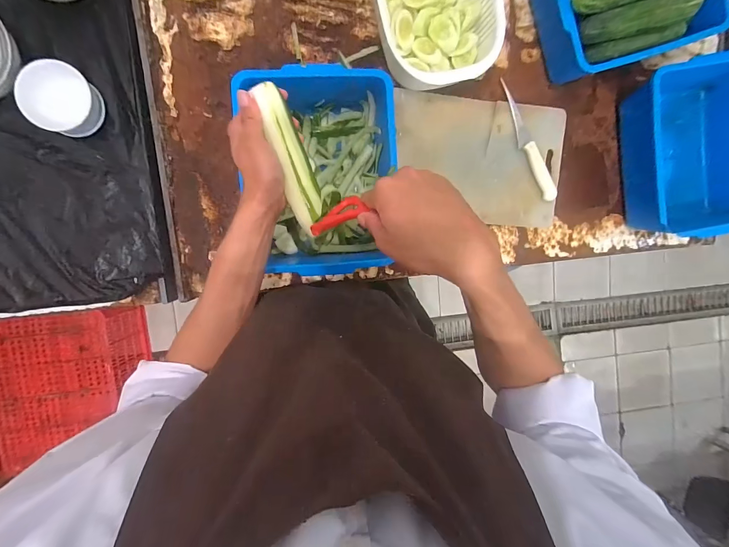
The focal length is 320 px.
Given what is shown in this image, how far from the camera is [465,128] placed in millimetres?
596

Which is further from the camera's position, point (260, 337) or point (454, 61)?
point (454, 61)

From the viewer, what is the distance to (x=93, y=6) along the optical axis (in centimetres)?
50.7

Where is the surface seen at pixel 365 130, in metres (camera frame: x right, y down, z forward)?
(0.002, -0.254, 0.569)

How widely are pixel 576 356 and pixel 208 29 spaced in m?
1.909

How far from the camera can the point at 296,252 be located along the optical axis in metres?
0.584

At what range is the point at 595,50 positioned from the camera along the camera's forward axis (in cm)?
52.0

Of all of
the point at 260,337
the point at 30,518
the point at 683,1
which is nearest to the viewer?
the point at 30,518

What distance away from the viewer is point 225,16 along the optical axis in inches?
21.35

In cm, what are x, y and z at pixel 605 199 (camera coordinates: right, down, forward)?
(49.3, -15.2, 65.3)

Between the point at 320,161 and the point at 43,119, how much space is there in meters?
0.410

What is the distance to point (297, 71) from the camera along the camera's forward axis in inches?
18.48

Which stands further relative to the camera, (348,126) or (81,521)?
(348,126)

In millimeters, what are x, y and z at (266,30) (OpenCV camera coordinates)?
(-169, -417, 550)

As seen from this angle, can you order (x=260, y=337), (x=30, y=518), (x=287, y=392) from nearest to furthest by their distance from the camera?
(x=30, y=518) < (x=287, y=392) < (x=260, y=337)

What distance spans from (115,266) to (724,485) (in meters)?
2.741

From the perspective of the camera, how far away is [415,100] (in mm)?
571

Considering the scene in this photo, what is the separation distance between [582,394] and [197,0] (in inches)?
31.50

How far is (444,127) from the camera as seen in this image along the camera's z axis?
1.933ft

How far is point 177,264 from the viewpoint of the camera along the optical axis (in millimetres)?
574

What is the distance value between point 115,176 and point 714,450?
2.624 metres

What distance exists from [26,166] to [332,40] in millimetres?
555

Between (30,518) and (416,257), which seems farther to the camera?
(416,257)
